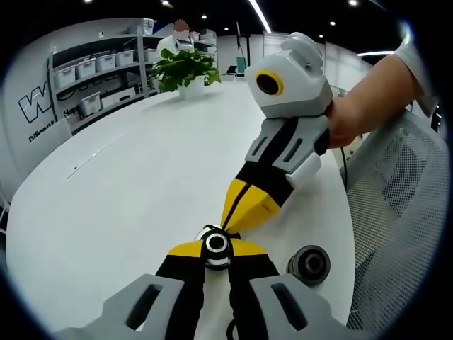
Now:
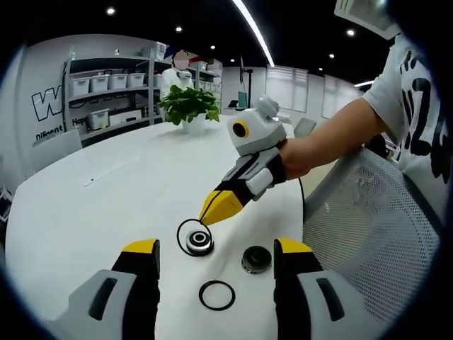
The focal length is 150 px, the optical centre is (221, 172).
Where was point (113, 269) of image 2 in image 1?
on the gripper
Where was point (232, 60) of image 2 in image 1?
[226, 29]
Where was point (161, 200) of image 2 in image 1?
[155, 181]
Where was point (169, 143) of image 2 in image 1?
[165, 111]
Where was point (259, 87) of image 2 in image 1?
[257, 53]
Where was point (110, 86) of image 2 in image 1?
[97, 68]
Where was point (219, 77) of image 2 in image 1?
[214, 46]
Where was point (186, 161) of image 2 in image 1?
[186, 126]
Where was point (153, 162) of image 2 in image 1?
[146, 133]
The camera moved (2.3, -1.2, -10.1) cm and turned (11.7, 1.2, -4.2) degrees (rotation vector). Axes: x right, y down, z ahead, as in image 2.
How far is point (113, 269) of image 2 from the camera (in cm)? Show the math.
Match in image 1: it moves with the camera, so can't triangulate
Depth by eye ≈ 5.3 cm
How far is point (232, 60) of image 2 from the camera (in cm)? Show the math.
Match in image 1: (226, 29)
Lens distortion: too large to triangulate
Depth by eye ≈ 446.4 cm
